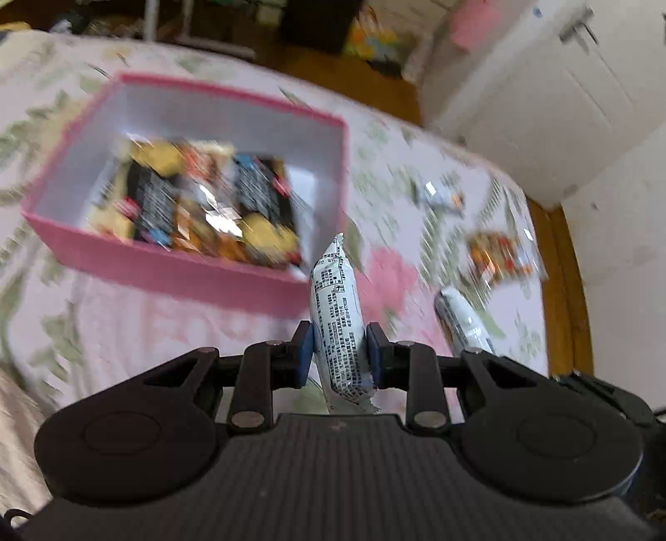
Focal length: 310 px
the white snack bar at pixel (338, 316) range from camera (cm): 14.5
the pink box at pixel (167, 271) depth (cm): 22.7
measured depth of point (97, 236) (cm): 18.2
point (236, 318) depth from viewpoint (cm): 29.9
